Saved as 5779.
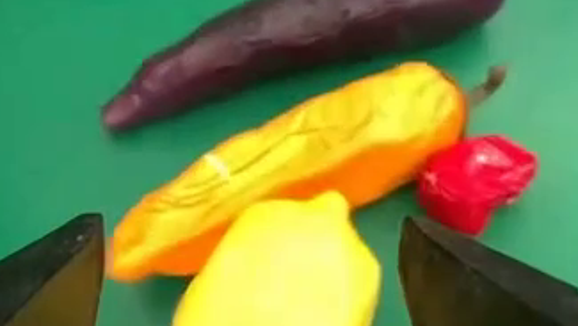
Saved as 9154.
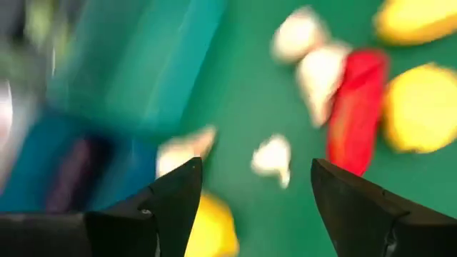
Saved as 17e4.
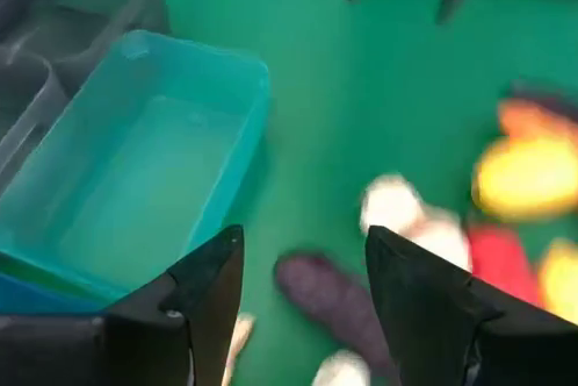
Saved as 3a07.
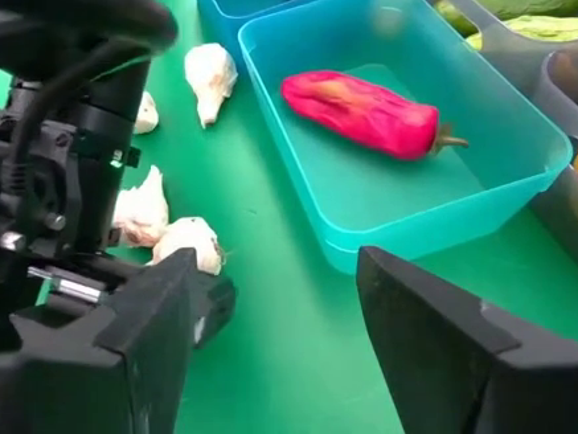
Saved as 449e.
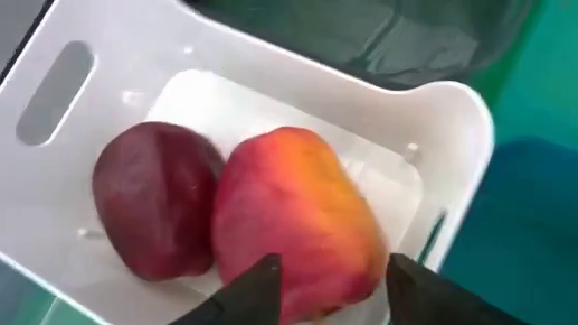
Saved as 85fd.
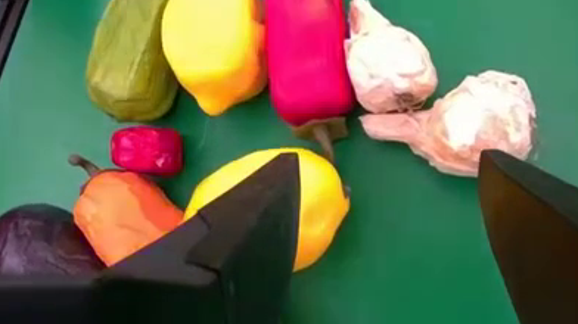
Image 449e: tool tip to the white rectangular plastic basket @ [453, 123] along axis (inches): 1.8
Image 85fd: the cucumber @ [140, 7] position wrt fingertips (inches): left 4.2, then up 0.6, then forward 5.4
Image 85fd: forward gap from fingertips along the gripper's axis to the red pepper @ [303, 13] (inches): 4.6
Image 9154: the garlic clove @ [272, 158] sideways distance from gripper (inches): right 1.0
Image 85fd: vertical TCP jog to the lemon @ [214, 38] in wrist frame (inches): up 0.2
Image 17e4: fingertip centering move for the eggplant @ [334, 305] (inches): right 1.3, then down 3.5
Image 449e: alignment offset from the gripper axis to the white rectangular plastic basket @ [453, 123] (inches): right 1.8, then up 1.5
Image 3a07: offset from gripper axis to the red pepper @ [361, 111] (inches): right 2.9, then up 0.3
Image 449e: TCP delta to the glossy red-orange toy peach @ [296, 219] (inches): left 0.5, then up 0.2, then forward 1.1
